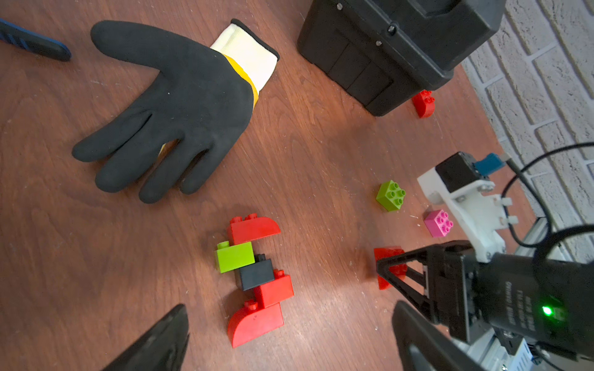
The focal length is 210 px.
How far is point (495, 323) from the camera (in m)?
0.173
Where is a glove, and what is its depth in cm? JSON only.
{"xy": [195, 107], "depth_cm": 22.7}
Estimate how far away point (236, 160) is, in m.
0.245
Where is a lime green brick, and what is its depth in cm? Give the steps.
Pixel: (390, 195)
Edges: (384, 207), (397, 184)
Span in pixels = sqrt((397 - 384)^2 + (207 - 184)^2) = 26 px
True span ≈ 3.8 cm
Depth = focal length * true span / span in pixels = 210 * 3.8 / 26 = 30.7 cm
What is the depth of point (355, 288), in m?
0.271
